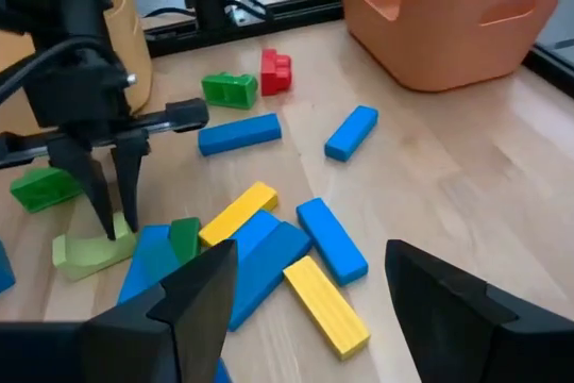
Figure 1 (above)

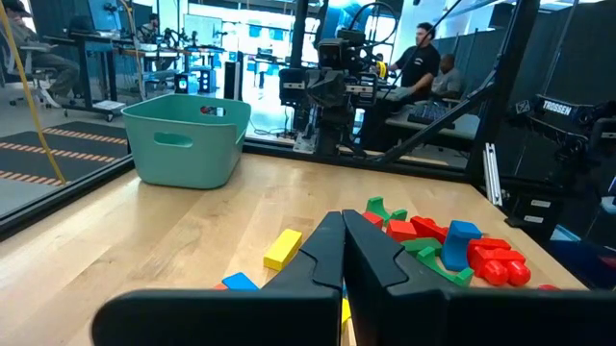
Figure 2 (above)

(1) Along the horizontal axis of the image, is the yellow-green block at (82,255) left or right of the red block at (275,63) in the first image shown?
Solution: Left.
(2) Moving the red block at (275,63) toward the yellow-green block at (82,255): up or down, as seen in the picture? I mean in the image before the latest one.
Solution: Down.
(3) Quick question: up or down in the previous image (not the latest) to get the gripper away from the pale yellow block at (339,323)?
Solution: Up.
